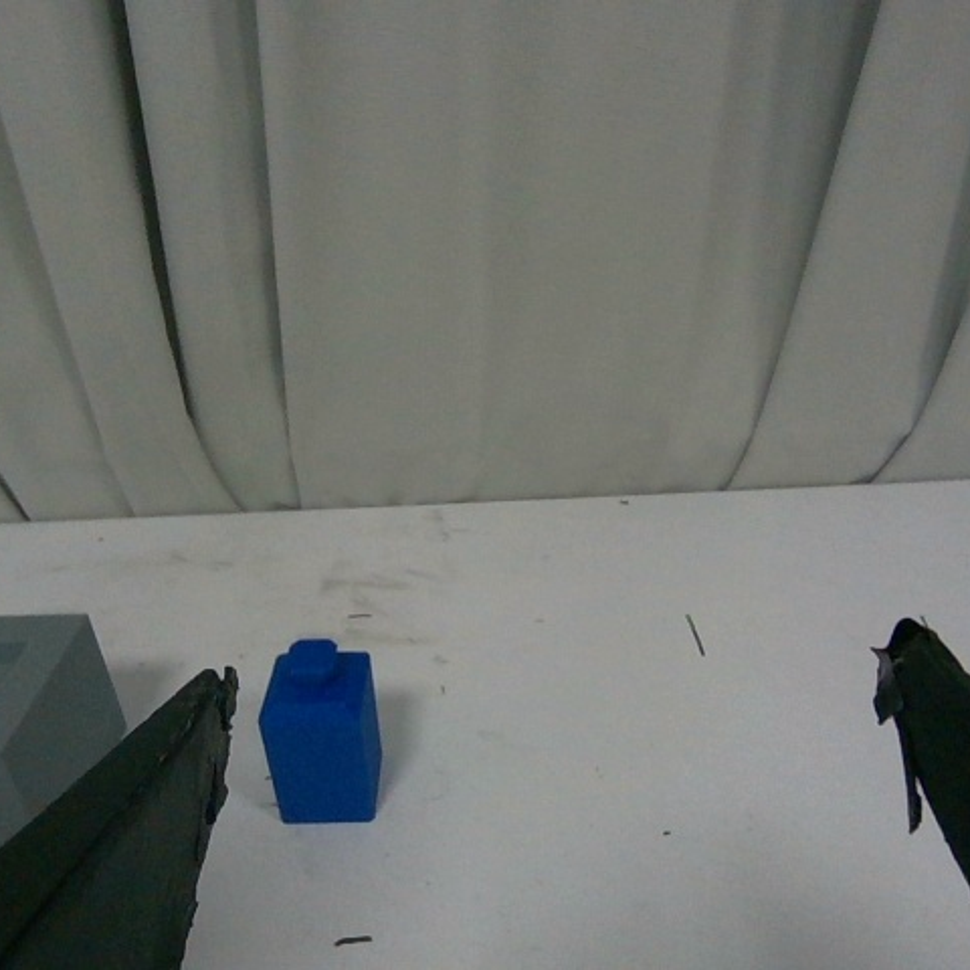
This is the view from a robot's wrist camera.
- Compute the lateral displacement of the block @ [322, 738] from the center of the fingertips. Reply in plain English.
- Approximately 69 millimeters to the left.
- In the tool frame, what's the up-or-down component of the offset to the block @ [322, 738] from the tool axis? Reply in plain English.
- 198 millimeters down relative to the gripper axis.
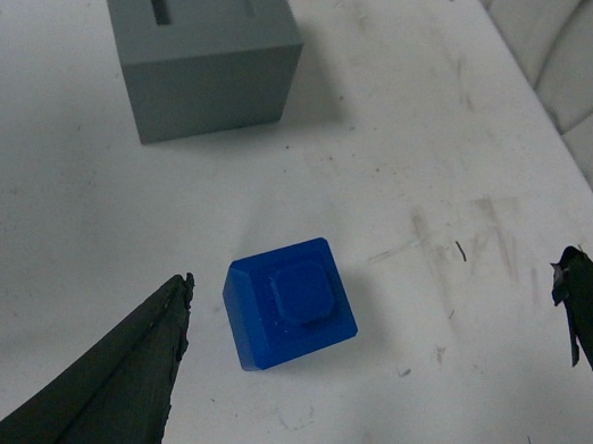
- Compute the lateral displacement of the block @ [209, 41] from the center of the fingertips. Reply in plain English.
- Approximately 62 millimeters to the left.
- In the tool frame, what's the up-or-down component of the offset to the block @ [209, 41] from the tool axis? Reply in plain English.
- 16 millimeters up relative to the gripper axis.
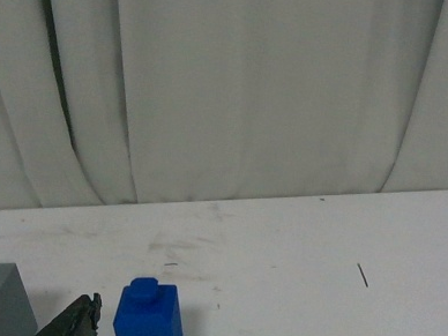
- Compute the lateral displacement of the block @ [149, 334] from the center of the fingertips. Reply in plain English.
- Approximately 69 millimeters to the left.
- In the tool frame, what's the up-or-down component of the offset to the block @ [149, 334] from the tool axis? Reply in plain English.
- 199 millimeters down relative to the gripper axis.
